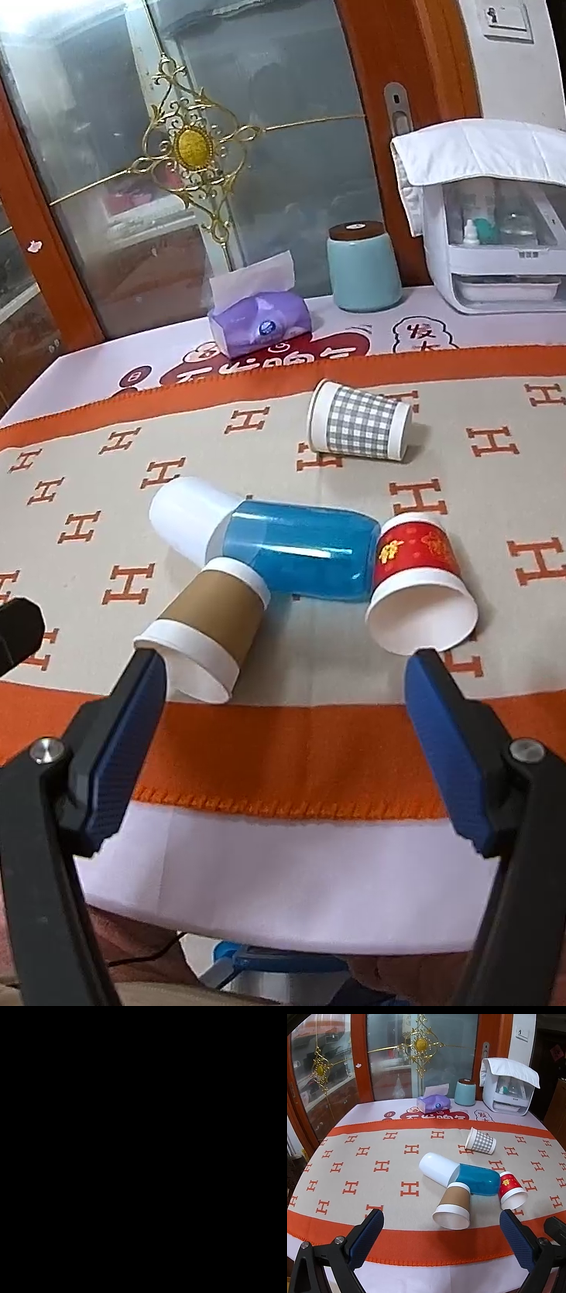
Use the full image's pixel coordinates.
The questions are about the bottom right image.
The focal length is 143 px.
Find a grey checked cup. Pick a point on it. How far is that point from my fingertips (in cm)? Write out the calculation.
Where the fingertips would meet: at (439, 1208), depth ≈ 13.1 cm
Grey checked cup: at (481, 1144), depth ≈ 40.8 cm
Forward = object depth − fingertip depth = 40.8 − 13.1 = 27.7 cm
Right of the fingertips ≈ 12.4 cm
Down from the fingertips ≈ -11.3 cm
Distance = √(forward² + right² + down²) = √(27.7² + 12.4² + (-11.3)²) = 32.4 cm
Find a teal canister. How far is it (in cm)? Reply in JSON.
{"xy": [465, 1092], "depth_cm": 62.6}
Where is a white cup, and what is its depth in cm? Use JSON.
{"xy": [438, 1167], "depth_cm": 33.0}
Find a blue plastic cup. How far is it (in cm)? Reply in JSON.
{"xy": [477, 1179], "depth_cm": 30.9}
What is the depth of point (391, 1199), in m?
0.326
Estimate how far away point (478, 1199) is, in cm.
33.6
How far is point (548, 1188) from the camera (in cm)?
36.0
